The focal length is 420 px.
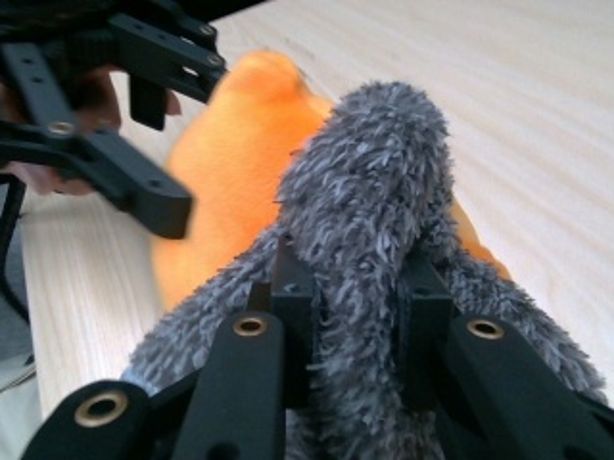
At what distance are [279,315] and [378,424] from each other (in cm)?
2.6

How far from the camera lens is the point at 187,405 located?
0.07 m

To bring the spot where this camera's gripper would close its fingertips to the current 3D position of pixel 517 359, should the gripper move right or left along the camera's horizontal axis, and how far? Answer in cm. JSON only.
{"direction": "right", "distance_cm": 2.4}

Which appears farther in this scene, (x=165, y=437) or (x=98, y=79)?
(x=98, y=79)

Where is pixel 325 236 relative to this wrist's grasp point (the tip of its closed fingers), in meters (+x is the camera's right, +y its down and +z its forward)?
(-0.004, -0.005, -0.030)

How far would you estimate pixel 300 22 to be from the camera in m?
0.47

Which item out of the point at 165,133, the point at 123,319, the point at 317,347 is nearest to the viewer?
the point at 317,347

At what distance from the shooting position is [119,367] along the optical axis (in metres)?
0.21

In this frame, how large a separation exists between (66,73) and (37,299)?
14.6 centimetres

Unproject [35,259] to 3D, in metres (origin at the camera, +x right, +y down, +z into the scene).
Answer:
(-0.180, 0.020, 0.272)

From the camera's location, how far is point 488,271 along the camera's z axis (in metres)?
0.10

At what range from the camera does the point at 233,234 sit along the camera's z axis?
13.0 cm

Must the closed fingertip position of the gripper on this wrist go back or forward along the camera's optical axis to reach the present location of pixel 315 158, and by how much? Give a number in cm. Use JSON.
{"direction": "back", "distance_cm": 2.4}

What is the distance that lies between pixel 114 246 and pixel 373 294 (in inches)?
9.39

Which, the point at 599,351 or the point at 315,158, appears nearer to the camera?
the point at 315,158

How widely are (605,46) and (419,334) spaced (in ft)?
1.31

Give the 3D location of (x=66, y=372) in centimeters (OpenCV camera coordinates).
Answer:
(-12.6, 7.5, 21.4)

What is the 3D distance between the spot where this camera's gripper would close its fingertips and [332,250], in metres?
0.03

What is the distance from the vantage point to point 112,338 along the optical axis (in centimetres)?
22.5

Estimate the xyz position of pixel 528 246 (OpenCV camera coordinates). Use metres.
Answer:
(0.122, 0.009, 0.230)

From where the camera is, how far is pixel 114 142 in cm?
12.9

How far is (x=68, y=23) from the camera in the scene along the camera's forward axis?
0.17 metres

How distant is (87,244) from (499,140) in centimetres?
29.0

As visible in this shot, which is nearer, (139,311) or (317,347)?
(317,347)

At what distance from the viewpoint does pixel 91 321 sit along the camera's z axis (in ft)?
0.77

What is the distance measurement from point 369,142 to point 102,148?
0.09 meters

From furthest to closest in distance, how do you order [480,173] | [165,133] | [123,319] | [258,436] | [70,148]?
[165,133] > [480,173] > [123,319] > [70,148] > [258,436]
